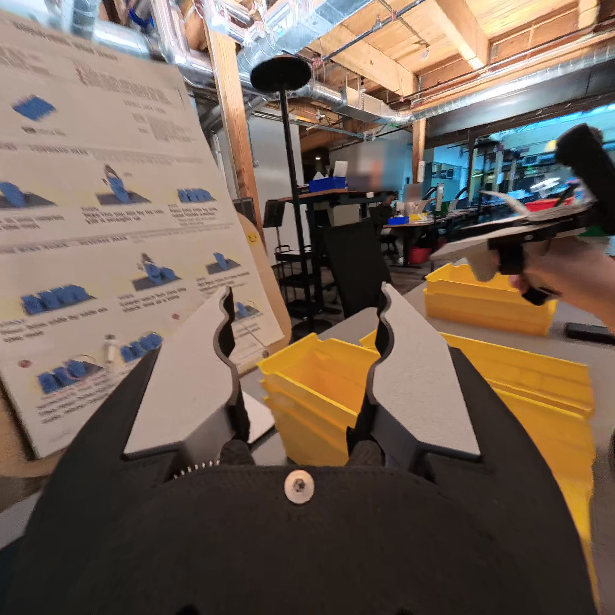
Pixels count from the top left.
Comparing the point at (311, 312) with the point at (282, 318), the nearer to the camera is the point at (282, 318).
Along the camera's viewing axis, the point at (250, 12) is 2.4 m out.
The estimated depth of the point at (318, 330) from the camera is 2.2 m.
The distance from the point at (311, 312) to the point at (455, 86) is 5.6 m.
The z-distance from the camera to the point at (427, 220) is 4.3 m.
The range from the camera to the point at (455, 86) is 4.8 m.
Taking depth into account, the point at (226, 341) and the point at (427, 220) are 4.9 m apart.
